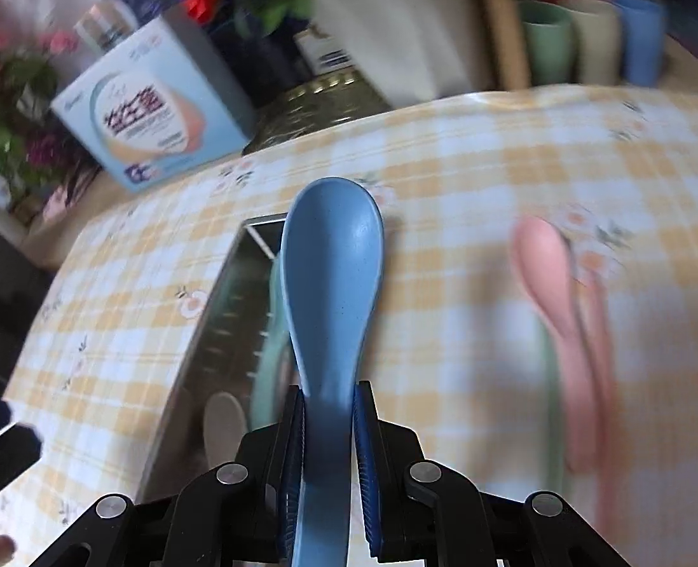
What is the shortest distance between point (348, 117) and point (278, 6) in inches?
8.15

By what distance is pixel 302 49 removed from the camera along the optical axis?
1.862 ft

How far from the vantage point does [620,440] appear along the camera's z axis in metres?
0.152

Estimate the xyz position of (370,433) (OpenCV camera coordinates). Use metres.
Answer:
(0.006, 0.037, 0.091)

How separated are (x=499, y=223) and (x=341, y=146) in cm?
19.3

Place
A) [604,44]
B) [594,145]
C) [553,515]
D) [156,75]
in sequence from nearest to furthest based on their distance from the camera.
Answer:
[553,515], [594,145], [604,44], [156,75]

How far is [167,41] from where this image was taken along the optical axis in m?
0.389

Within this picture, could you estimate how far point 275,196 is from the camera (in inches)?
14.80

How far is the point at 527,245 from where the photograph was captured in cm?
22.2

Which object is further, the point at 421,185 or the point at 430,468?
the point at 421,185

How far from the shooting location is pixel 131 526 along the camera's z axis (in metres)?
0.057

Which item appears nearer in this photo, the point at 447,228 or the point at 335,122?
the point at 447,228

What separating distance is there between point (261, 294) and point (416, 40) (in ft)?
0.870

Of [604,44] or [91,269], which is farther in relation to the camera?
[91,269]

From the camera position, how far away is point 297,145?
0.421 meters

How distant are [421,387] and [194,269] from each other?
0.247 meters

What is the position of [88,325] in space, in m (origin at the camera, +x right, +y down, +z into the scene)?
(-0.300, 0.045, 0.380)

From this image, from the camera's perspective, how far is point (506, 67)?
308 millimetres

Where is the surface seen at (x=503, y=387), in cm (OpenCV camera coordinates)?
(8.4, 5.5, 19.5)

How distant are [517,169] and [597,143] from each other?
0.085 metres

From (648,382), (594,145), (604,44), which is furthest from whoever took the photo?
(604,44)

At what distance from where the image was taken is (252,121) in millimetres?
540

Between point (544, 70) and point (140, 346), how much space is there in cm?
47.5
